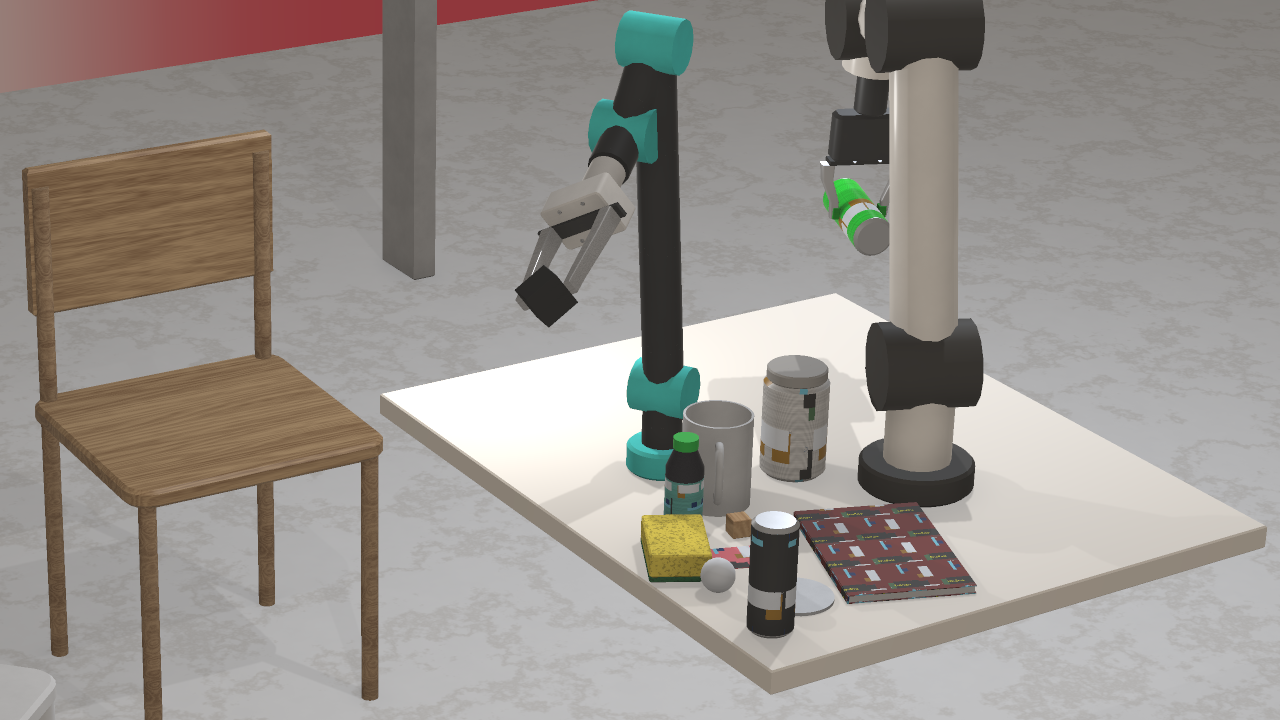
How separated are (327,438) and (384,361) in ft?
4.853

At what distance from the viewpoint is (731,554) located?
12.198ft

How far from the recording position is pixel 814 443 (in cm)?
389.0

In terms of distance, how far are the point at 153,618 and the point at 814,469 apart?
1.423 meters

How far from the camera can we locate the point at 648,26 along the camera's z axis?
3634 millimetres

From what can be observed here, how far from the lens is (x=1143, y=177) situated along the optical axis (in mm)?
7704

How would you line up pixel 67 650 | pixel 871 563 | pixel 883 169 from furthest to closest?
pixel 883 169, pixel 67 650, pixel 871 563

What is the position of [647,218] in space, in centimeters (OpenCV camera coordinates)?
(0.9, -16.6, 375.3)

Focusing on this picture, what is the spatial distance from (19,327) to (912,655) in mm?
2192

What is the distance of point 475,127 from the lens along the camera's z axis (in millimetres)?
7891

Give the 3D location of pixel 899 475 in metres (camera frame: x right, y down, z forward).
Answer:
(0.312, 0.139, 3.853)

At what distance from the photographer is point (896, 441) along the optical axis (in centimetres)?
386.2

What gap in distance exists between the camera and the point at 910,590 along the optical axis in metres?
3.626

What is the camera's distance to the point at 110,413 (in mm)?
5099

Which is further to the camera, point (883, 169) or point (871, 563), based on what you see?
point (883, 169)

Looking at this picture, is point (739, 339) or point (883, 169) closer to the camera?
point (739, 339)

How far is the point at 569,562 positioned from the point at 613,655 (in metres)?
0.355
